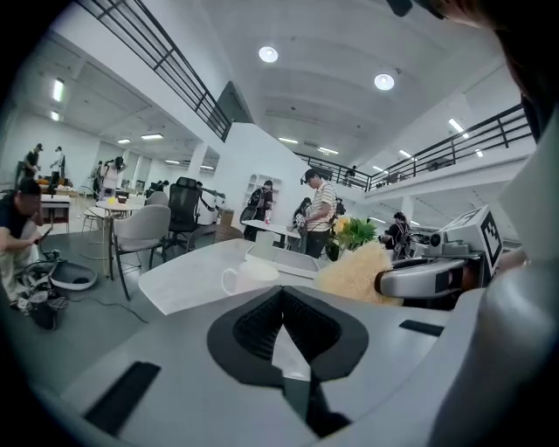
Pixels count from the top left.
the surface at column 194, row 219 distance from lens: 201.8 cm
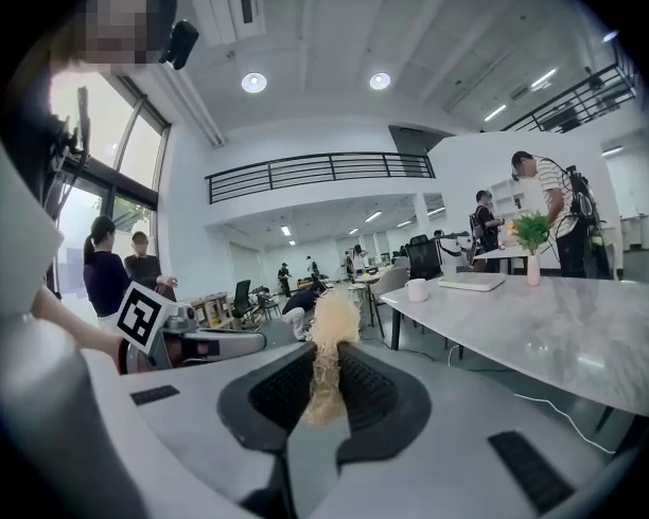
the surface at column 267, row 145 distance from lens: 336.7 cm
